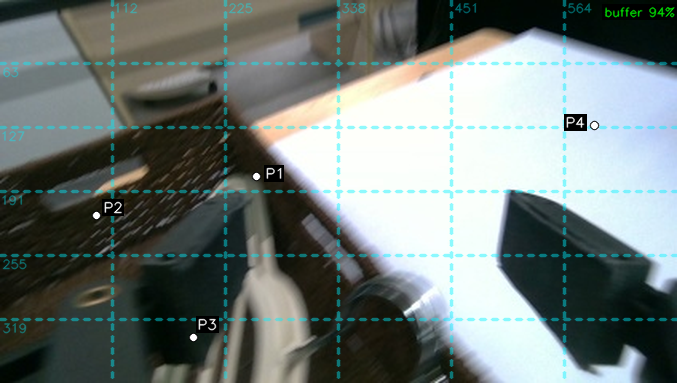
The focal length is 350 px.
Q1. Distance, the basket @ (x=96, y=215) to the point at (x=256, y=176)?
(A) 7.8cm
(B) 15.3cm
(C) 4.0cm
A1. B

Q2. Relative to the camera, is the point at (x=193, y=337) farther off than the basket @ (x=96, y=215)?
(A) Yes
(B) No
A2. B

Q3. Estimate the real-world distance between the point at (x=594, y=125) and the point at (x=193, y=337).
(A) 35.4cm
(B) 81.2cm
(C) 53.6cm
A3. C

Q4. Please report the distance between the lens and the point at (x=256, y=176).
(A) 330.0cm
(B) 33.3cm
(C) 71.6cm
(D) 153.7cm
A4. B

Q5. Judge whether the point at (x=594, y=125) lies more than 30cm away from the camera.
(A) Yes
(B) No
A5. A

